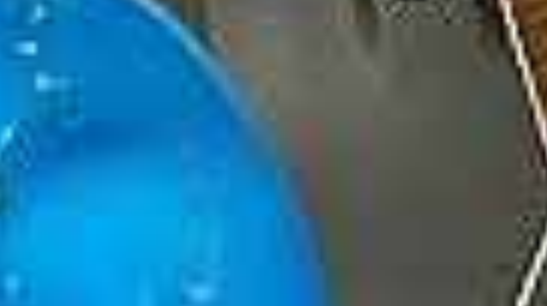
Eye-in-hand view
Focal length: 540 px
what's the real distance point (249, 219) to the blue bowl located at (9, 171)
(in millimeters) 90 millimeters
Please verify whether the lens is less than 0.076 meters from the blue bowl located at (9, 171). no
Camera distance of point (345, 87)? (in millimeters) 436 millimeters
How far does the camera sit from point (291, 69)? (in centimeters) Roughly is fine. 45 centimeters
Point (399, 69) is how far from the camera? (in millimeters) 426 millimeters
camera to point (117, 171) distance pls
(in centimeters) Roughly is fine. 17 centimeters
